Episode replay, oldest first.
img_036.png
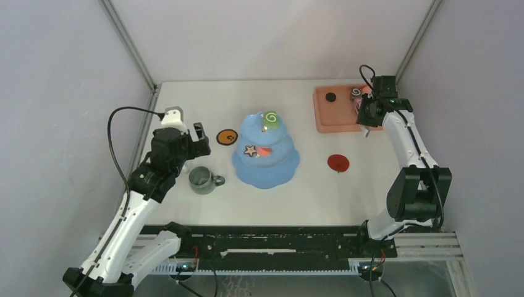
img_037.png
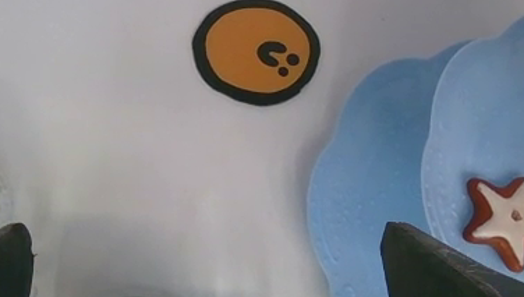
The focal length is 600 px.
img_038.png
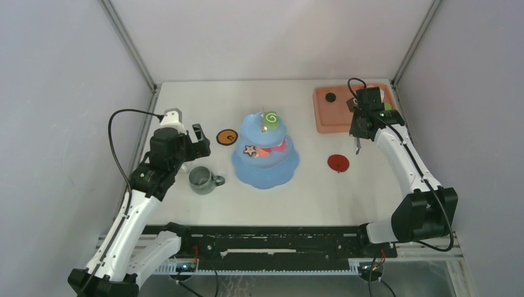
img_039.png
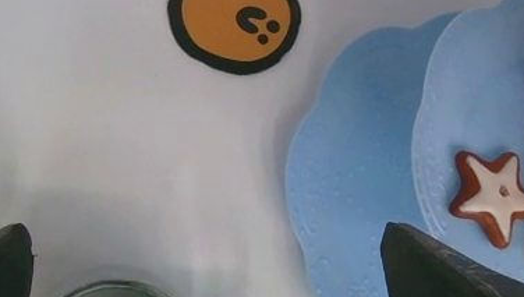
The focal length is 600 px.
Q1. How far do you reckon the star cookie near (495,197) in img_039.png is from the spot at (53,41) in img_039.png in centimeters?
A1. Roughly 27.0 cm

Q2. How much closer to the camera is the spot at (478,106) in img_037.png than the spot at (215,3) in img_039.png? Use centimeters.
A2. 7.7 cm

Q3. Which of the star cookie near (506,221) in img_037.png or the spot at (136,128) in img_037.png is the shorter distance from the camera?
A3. The star cookie near (506,221) in img_037.png

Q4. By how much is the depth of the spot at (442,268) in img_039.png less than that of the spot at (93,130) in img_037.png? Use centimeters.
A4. 27.4 cm

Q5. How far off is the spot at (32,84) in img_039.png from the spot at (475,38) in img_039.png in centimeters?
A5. Roughly 25.5 cm

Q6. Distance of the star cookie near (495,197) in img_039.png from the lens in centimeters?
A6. Roughly 30.0 cm

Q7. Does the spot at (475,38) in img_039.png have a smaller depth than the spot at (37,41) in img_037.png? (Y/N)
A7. Y

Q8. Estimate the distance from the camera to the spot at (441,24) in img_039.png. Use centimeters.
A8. Roughly 43.4 cm

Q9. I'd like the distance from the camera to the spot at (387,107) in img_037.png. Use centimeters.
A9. Roughly 42.4 cm

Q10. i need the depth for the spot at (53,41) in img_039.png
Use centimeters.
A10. Roughly 36.9 cm

